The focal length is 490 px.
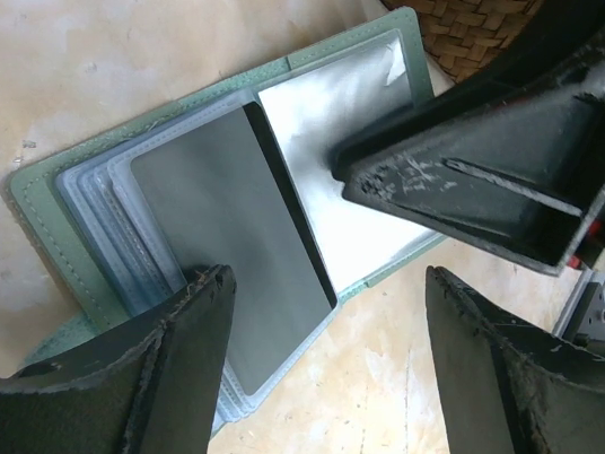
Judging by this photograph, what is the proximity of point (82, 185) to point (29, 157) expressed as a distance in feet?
0.056

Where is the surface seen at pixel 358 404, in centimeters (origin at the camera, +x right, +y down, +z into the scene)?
(2.6, 8.3, 22.8)

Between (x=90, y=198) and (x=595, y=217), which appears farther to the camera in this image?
(x=595, y=217)

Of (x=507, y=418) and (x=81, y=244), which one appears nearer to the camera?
(x=507, y=418)

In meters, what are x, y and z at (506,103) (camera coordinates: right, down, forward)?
(0.066, -0.040, 0.153)

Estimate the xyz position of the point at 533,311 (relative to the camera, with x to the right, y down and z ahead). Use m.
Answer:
(0.181, 0.066, 0.375)

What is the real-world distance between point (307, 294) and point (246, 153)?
60 mm

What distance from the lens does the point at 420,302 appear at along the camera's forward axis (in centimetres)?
26.4

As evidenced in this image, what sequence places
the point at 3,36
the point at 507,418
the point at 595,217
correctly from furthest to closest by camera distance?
the point at 595,217 → the point at 3,36 → the point at 507,418

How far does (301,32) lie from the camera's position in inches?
7.99

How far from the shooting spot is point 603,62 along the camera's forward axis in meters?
0.139

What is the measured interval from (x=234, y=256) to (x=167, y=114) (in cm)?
5.1

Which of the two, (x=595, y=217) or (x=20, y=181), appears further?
(x=595, y=217)

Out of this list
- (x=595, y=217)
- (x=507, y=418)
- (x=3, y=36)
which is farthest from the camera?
(x=595, y=217)

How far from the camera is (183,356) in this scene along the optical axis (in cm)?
10.2

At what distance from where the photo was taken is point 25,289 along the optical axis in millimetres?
133

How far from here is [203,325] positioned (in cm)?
11.9

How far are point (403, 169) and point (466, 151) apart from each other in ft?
0.072

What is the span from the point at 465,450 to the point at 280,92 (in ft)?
0.400

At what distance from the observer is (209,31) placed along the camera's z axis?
172 millimetres

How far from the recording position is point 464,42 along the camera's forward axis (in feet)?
0.806

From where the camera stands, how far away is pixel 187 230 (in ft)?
0.497

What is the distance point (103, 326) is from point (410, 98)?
138 mm
